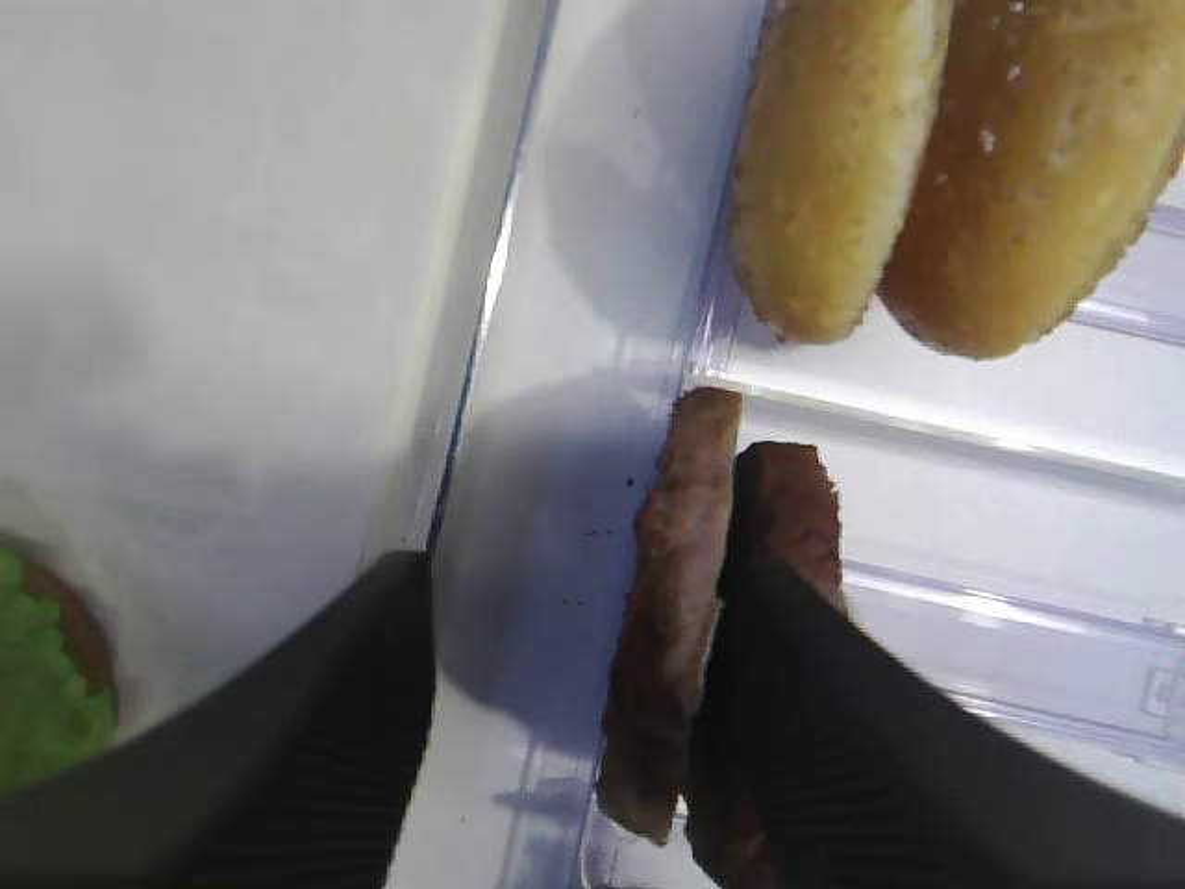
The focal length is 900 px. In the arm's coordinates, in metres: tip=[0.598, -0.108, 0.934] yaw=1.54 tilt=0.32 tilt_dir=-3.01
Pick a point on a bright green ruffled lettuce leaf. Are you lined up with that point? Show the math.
Bright green ruffled lettuce leaf: pixel (56, 723)
Where the gripper would land: (615, 480)
Error right in the image ≈ -0.136 m
Error up in the image ≈ -0.057 m
Image right, in the arm's axes = (cos(yaw), sin(yaw)) = (cos(1.54), sin(1.54)) = (0.031, 1.000)
Image up, in the arm's axes = (-sin(yaw), cos(yaw)) = (-1.000, 0.031)
Move = error right × image right + error up × image up = -0.136 × (0.031, 1.000) + (-0.057) × (-1.000, 0.031) = (0.053, -0.138) m
New position = tip + move = (0.598, -0.108) + (0.053, -0.138) = (0.651, -0.246) m
Length of the move = √(0.053² + (-0.138)²) = 0.148 m
Lined up (within 0.02 m)? 0.148 ≥ 0.02, so no
